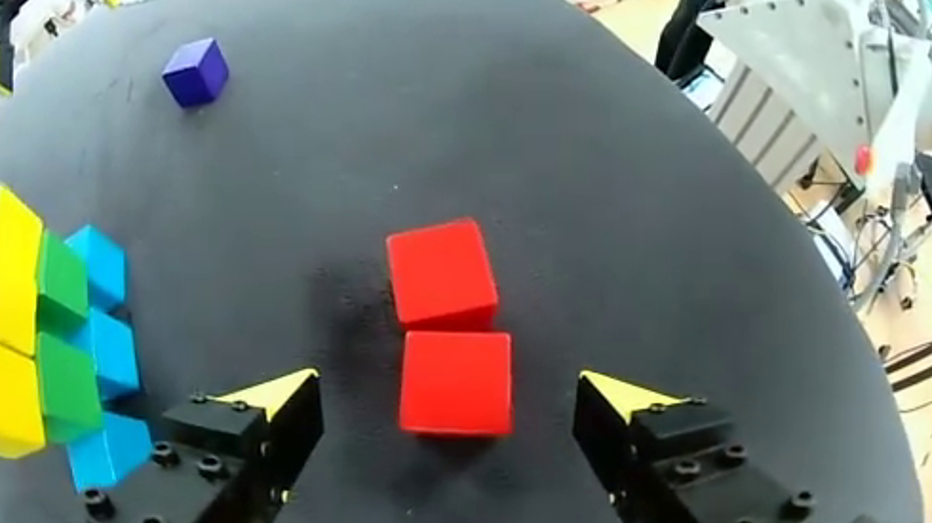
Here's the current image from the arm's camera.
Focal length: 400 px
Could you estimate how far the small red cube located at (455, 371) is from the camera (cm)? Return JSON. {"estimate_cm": 10.9}
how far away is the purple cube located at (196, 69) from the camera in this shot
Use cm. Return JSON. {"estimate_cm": 19.2}
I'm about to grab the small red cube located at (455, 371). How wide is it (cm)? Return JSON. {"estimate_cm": 3.1}
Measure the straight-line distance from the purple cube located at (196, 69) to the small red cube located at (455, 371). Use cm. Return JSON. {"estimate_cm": 22.1}
